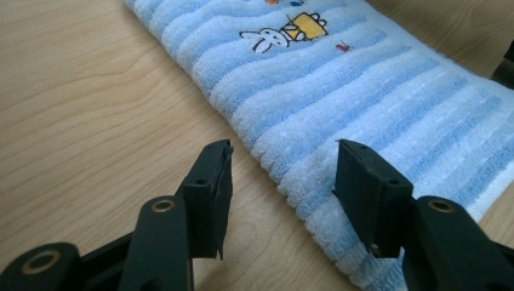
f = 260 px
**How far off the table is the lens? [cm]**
11.2

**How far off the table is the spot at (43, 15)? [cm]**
0.0

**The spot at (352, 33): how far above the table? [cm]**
1.5

